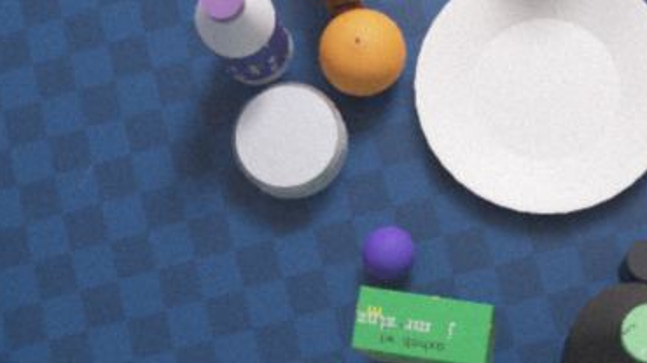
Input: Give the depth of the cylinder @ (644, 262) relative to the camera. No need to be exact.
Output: ~96 cm.
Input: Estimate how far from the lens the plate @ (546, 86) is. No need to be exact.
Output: ~107 cm.
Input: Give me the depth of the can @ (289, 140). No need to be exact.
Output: ~106 cm.
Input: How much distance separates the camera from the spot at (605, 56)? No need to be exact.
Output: ~107 cm.
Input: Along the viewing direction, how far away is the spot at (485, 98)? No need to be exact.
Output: ~108 cm.
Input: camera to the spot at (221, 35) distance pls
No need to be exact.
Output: ~100 cm.
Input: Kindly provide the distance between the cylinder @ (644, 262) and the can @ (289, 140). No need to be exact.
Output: ~28 cm.
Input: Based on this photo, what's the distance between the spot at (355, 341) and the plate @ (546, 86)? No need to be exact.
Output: ~29 cm.
